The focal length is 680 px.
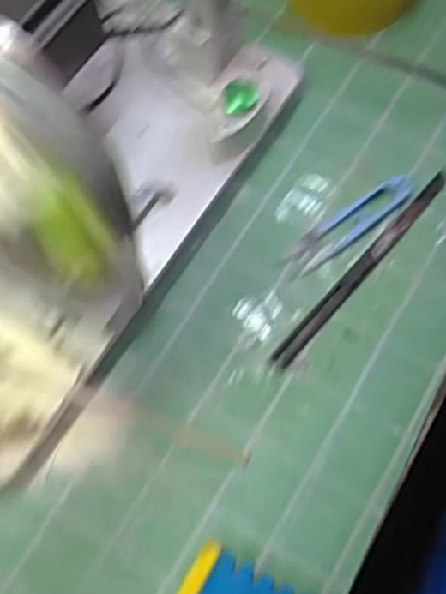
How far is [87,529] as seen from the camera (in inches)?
15.13

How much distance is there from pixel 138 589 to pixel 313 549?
101 mm

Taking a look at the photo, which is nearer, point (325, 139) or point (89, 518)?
point (89, 518)

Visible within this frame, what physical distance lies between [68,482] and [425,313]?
244 mm

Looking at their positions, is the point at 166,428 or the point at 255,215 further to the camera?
the point at 255,215

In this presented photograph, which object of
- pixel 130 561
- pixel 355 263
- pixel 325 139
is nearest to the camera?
pixel 130 561

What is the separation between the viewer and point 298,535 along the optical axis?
0.38 metres

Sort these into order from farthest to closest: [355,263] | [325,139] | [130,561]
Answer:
[325,139] → [355,263] → [130,561]

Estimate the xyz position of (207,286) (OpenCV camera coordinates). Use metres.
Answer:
(-0.010, -0.007, 0.445)

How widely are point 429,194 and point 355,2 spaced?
0.517 feet

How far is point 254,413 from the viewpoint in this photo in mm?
406

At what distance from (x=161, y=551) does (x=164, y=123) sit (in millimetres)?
286

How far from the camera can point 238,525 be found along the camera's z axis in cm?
38.0

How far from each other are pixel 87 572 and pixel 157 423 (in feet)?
0.30

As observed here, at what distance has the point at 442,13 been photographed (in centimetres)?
53.5

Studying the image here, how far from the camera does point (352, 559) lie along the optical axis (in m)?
0.37

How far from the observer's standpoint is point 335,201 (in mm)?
465

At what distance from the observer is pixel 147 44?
0.50 metres

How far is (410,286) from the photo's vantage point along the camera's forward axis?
1.444 ft

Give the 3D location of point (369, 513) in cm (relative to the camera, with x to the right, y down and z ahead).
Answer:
(8.4, 12.5, 38.2)

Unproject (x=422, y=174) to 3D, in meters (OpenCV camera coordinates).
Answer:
(0.137, -0.084, 0.470)

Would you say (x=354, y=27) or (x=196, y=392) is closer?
(x=196, y=392)

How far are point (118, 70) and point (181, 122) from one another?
0.206ft
